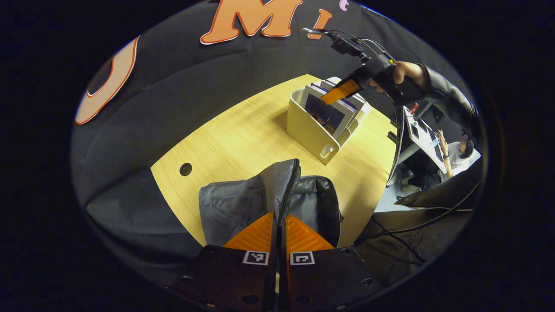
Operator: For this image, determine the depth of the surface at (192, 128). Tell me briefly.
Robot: 52.5cm, roughly.
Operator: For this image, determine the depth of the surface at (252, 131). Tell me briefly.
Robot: 56.4cm, roughly.
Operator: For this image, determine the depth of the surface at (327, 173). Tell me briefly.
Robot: 48.4cm, roughly.
